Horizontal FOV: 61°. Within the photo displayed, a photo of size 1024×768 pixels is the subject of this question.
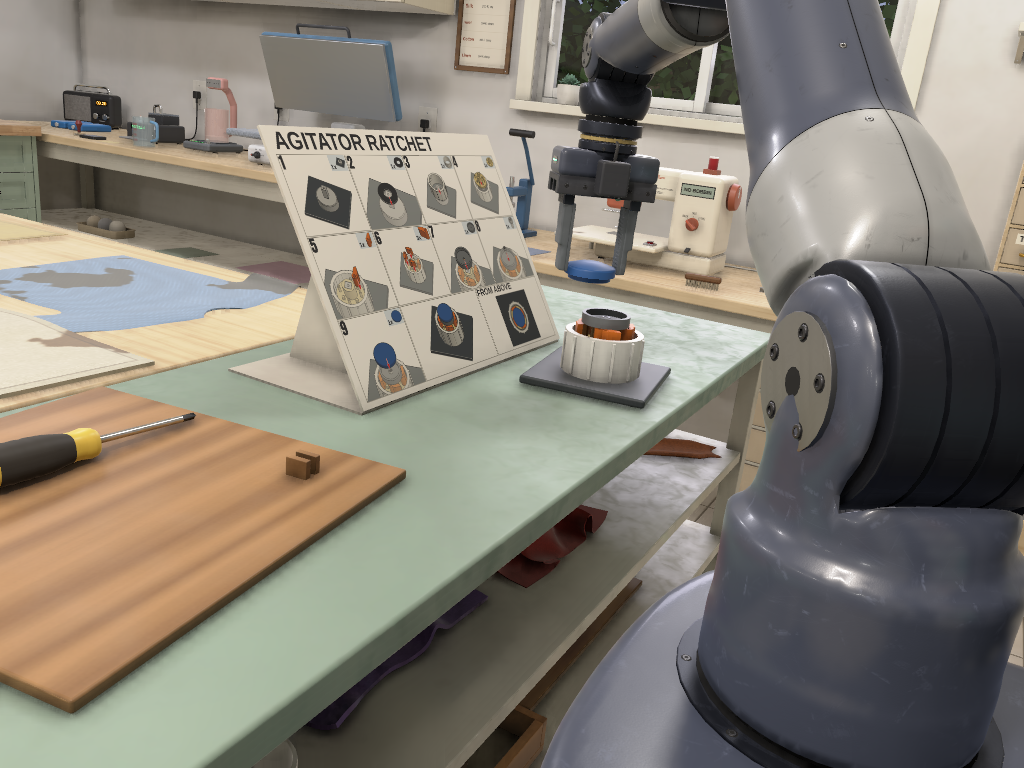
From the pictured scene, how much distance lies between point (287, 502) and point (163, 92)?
3.89 m

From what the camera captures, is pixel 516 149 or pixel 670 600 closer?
pixel 670 600

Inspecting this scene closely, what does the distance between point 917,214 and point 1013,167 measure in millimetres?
2401

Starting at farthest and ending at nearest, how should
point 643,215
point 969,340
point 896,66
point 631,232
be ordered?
point 643,215
point 631,232
point 896,66
point 969,340

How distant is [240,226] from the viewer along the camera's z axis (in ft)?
12.85

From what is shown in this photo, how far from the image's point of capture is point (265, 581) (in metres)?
0.56

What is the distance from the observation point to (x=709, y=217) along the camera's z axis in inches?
97.18

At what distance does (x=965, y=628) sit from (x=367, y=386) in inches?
24.30

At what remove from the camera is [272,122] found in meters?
3.69

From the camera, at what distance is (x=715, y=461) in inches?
54.39

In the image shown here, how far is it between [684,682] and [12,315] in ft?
3.10

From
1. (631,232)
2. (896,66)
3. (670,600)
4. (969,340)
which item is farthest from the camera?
(631,232)

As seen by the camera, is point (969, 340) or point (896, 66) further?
point (896, 66)

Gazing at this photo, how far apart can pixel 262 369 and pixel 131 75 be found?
3.73 meters

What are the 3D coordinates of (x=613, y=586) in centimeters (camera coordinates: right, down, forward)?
(11.6, 23.1, 98.5)

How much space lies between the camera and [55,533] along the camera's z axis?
574mm

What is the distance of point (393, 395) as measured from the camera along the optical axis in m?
0.90

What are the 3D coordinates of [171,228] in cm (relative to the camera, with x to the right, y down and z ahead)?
(-159.7, -72.9, 404.1)

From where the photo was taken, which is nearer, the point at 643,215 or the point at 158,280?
the point at 158,280

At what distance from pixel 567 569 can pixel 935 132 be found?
2091 millimetres

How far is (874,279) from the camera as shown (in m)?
0.36

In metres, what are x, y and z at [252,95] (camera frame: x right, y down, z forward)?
(-1.117, -1.242, 3.710)

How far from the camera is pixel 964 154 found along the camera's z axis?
8.055ft
